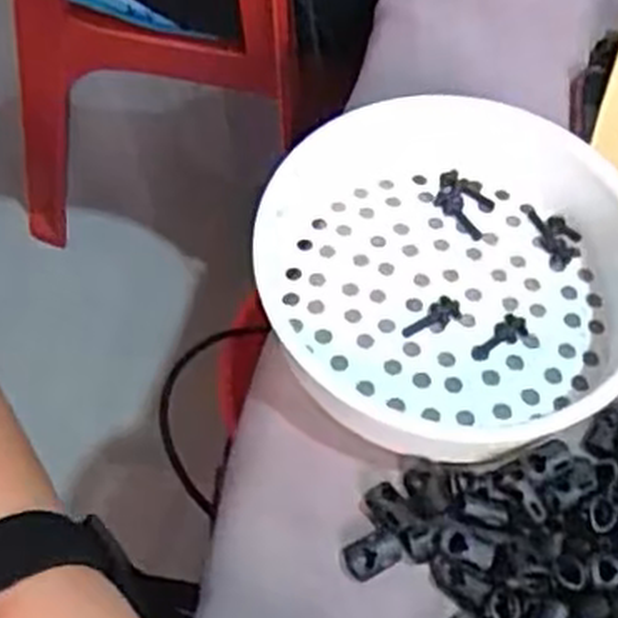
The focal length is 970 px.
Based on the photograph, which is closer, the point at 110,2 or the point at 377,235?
the point at 377,235

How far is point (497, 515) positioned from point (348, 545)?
2.25 inches

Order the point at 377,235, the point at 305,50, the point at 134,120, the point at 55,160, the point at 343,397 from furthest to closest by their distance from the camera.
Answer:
1. the point at 134,120
2. the point at 55,160
3. the point at 305,50
4. the point at 377,235
5. the point at 343,397

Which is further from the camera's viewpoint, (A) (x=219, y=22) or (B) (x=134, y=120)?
(B) (x=134, y=120)

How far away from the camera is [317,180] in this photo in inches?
17.35

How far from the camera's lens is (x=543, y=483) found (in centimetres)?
36.9

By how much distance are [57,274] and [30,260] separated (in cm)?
3.7

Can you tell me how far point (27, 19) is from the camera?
2.774 feet

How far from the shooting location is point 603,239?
0.440m

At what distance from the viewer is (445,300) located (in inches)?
16.70

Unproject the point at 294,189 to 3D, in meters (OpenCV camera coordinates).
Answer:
(-0.007, -0.054, 0.434)

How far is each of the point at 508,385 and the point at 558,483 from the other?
5.4 centimetres

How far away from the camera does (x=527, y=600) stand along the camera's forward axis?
0.352 metres

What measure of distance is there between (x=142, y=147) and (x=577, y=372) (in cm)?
86.6

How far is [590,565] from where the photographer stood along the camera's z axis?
0.354m

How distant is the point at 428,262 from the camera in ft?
1.441

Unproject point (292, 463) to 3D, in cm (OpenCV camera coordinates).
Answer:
(-0.7, 6.1, 39.0)

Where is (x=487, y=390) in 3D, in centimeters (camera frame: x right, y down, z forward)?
(7.5, 3.4, 40.7)

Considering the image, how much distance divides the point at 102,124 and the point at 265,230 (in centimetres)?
83.0

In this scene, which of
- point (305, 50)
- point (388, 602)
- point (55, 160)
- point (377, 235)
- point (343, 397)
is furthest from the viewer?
point (55, 160)

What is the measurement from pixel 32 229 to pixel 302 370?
2.533 feet

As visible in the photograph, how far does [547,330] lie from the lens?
422 mm

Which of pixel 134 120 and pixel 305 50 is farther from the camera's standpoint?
pixel 134 120
